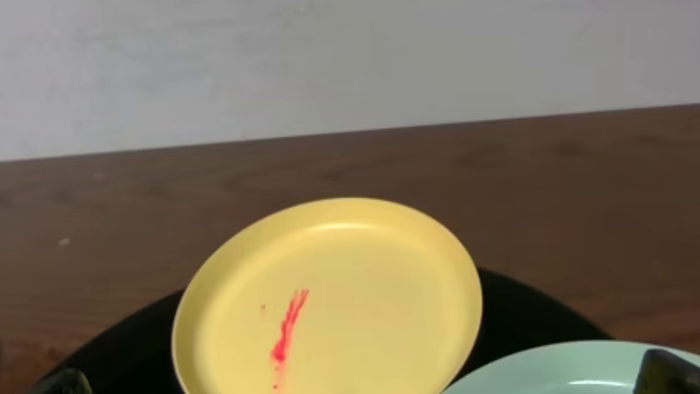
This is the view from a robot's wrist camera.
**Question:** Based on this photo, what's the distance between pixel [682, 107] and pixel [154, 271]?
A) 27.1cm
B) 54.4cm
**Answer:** B)

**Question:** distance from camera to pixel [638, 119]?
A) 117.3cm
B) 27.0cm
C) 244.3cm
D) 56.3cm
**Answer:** D)

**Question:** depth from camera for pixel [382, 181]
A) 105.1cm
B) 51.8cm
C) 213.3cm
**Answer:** B)

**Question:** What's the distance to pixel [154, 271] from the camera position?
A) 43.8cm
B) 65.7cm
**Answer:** A)

